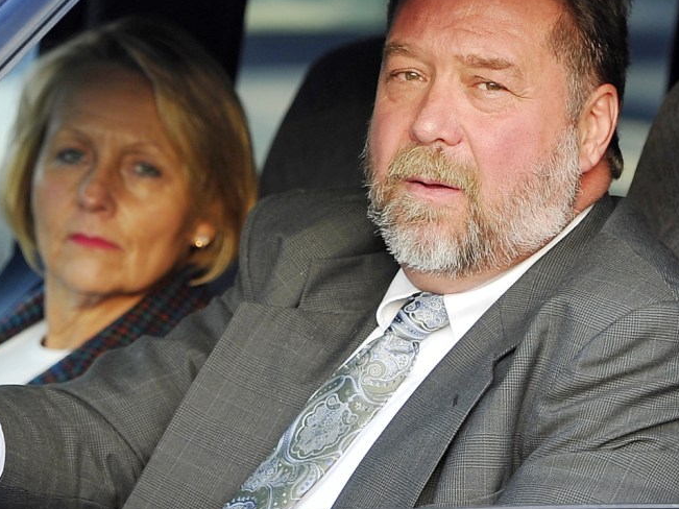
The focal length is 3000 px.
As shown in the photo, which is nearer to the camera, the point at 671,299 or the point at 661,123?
the point at 671,299

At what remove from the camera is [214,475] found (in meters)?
4.20

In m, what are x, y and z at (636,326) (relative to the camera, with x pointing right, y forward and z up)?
(0.37, 3.70, -0.09)

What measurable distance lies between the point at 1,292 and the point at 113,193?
0.70 m

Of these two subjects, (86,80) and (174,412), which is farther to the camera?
(86,80)

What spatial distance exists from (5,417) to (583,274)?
87 cm

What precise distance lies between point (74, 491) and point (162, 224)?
1777mm

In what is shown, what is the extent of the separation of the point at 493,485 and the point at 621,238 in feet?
1.83

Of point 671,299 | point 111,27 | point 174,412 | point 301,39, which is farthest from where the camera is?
point 301,39

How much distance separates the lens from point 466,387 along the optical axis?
12.6 ft

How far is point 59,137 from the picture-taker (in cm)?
631

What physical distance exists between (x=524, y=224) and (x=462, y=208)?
9 cm

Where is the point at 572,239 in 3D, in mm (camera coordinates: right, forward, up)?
(333, 4305, 22)

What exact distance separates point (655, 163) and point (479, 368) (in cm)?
98

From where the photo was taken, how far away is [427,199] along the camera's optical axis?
4.33m

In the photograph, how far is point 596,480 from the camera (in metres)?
3.40

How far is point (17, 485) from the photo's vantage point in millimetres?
4202

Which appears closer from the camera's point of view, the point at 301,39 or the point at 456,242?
the point at 456,242

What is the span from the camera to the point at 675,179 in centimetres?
464

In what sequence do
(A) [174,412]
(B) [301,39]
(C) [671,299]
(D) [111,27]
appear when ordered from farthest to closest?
(B) [301,39], (D) [111,27], (A) [174,412], (C) [671,299]

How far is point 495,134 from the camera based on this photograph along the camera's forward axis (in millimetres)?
4251

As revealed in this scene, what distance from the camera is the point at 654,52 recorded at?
8.31m

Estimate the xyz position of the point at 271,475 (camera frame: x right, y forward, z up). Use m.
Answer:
(-0.09, 4.12, -0.30)
